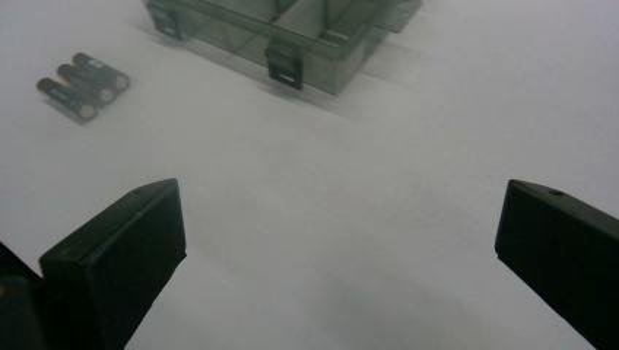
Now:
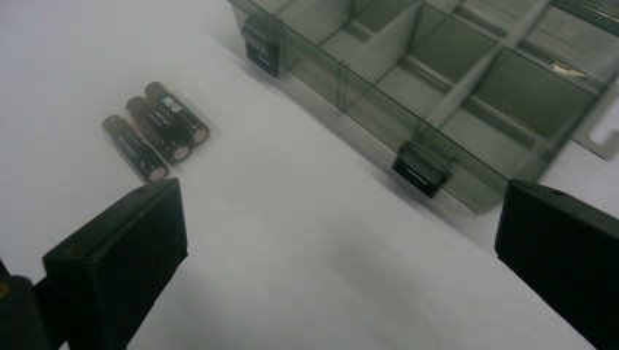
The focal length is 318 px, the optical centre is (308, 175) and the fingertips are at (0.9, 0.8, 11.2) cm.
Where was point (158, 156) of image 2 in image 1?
[86, 99]
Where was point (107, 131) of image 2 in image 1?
[41, 90]
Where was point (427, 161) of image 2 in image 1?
[280, 53]
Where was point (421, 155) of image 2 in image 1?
[277, 51]
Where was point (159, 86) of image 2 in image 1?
[85, 56]
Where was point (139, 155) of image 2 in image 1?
[69, 97]
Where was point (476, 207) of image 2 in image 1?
[333, 90]
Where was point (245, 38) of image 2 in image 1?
[151, 13]
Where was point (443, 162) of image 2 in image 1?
[290, 49]
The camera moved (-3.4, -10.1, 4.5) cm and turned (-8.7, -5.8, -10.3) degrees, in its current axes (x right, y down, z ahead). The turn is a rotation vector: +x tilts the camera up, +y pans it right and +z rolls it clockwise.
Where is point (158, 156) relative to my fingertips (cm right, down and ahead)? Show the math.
Match in image 1: (86, 99)
Lens distortion: small
With the camera's turn undone = (86, 99) rotated by (8.7, 5.8, 10.3) degrees = (141, 16)
Disparity in y = 16 - 156 = -140 px
Pixels from centre = 16 - 175 = -159 px
Depth = (focal length × move down - pixels from centre × move ahead) / disparity = (318 × (-10.1) - (-159) × 4.5) / (-140) = (-3211.8 - (-715.5)) / (-140) = -2496.3 / (-140) = 17.8 cm
Right of the camera = (x - centre x) × depth / focal length = (158 - 308) × 17.8 / 318 = -8.4 cm
Down from the camera = (y - centre y) × depth / focal length = (156 - 175) × 17.8 / 318 = -1.1 cm
Offset = (right, down, depth) - fingertips = (-8.4, -1.1, 17.8) - (0.9, 0.8, 11.2) = (-9.3, -1.9, 6.6) cm
If I closed now, would that point be between the fingertips? no
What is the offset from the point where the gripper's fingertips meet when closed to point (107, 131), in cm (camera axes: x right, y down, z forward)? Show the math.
Match in image 1: (41, 90)
Lens distortion: small
With the camera's turn undone = (41, 90) rotated by (8.7, 5.8, 10.3) degrees = (100, 0)
Disparity in y = 0 - 131 = -131 px
Pixels from centre = 0 - 175 = -175 px
Depth = (focal length × move down - pixels from centre × move ahead) / disparity = (318 × (-10.1) - (-175) × 4.5) / (-131) = (-3211.8 - (-787.5)) / (-131) = -2424.3 / (-131) = 18.5 cm
Right of the camera = (x - centre x) × depth / focal length = (107 - 308) × 18.5 / 318 = -11.7 cm
Down from the camera = (y - centre y) × depth / focal length = (131 - 175) × 18.5 / 318 = -2.6 cm
Offset = (right, down, depth) - fingertips = (-11.7, -2.6, 18.5) - (0.9, 0.8, 11.2) = (-12.6, -3.4, 7.3) cm
If I closed now, would that point be between the fingertips? no
